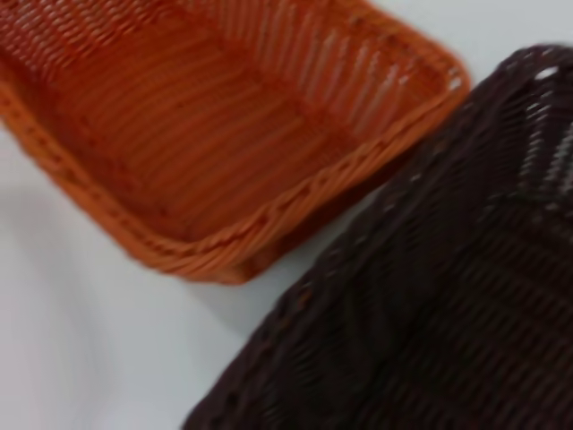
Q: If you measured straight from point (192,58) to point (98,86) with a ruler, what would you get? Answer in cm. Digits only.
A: 6.9
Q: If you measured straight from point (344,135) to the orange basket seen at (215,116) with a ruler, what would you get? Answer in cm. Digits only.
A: 8.8
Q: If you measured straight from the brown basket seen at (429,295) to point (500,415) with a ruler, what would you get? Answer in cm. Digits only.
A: 6.1
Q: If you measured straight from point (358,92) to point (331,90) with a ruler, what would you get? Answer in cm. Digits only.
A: 2.2
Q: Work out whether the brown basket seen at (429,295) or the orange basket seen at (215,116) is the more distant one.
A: orange basket
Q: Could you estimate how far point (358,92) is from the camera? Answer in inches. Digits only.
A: 13.0
